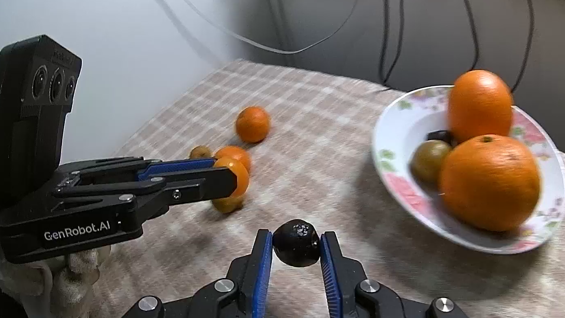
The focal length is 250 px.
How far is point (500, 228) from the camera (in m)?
0.107
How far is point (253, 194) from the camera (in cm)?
21.8
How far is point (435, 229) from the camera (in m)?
0.123
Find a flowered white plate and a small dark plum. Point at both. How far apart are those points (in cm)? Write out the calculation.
Flowered white plate: pixel (418, 113), depth ≈ 20.7 cm
Small dark plum: pixel (296, 244), depth ≈ 11.4 cm
Gap in the image plane ≈ 14.5 cm
Depth gap = 20.7 - 11.4 = 9.3 cm
Distance = √(gap in the image plane² + depth gap²) = √(14.5² + 9.3²) = 17.2 cm
